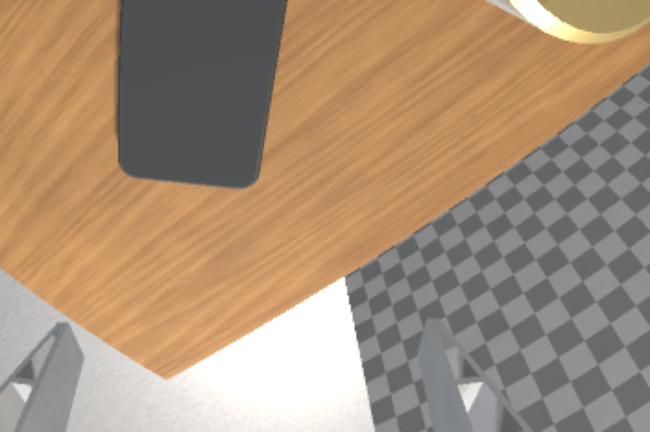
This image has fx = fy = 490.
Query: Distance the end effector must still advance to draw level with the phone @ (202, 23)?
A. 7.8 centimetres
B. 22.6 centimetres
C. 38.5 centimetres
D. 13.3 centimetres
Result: D
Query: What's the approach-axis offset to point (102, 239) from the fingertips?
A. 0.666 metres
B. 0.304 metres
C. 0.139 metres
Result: C
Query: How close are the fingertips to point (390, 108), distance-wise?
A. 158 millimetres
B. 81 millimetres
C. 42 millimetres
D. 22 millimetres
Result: A
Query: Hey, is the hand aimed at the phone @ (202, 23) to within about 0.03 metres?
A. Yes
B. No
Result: B
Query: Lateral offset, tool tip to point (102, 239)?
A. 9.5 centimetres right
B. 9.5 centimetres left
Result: B
